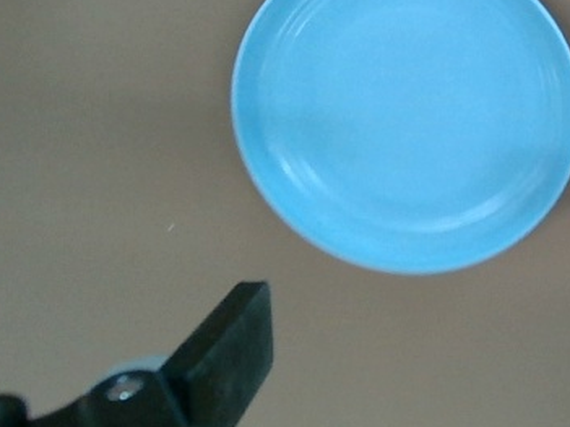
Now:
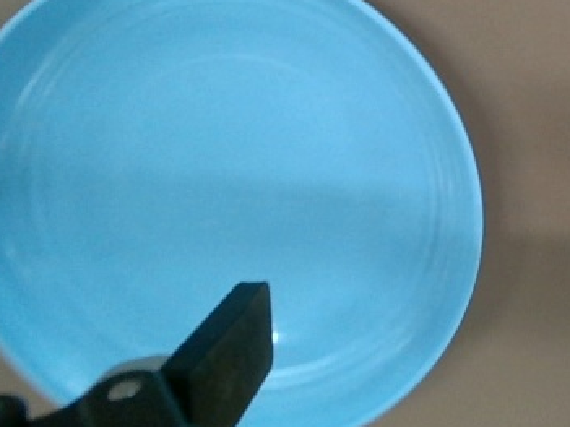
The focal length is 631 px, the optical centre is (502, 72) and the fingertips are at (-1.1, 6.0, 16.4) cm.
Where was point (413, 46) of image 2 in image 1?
out of view
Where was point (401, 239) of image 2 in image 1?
[522, 128]
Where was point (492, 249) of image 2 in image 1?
out of view
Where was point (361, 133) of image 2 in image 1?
[495, 58]
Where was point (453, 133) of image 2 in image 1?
[561, 56]
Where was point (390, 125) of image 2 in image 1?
[516, 51]
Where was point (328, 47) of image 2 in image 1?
[473, 0]
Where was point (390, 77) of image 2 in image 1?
[517, 18]
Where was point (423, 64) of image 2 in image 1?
[540, 8]
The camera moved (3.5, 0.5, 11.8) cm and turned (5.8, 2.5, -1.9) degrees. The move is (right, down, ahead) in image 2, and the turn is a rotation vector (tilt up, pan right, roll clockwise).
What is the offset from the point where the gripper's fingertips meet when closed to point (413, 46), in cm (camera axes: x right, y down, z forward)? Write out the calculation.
In image 1: out of view, so can't triangulate
Depth by eye ~ 22.5 cm
Right of the camera = (x - centre x) * depth / focal length = (413 - 502) * 22.5 / 631 = -3.2 cm
Down from the camera = (y - centre y) * depth / focal length = (46 - 72) * 22.5 / 631 = -0.9 cm
From the fingertips = (right, down, depth) - fingertips = (-3.2, -0.9, 22.5) - (-1.1, 6.0, 16.4) = (-2.1, -6.9, 6.1) cm
Between the fingers? no
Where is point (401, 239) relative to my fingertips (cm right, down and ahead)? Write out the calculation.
In image 1: (522, 128)
Lens distortion: small
With the camera's turn undone = (522, 128) rotated by (-5.8, -2.5, 1.9) degrees = (492, 193)
Disparity in x = 492 - 401 = 91 px
Pixels from centre = 492 - 502 = -10 px
Depth = (focal length * move right - pixels from centre * move ahead) / disparity = (631 * 3.5 - (-10) * 11.8) / 91 = (2208.5 - (-118)) / 91 = 2326.5 / 91 = 25.6 cm
Right of the camera = (x - centre x) * depth / focal length = (401 - 502) * 25.6 / 631 = -4.1 cm
Down from the camera = (y - centre y) * depth / focal length = (239 - 72) * 25.6 / 631 = 6.8 cm
From the fingertips = (right, down, depth) - fingertips = (-4.1, 6.8, 25.6) - (-1.1, 6.0, 16.4) = (-3.0, 0.8, 9.2) cm
Between the fingers? no
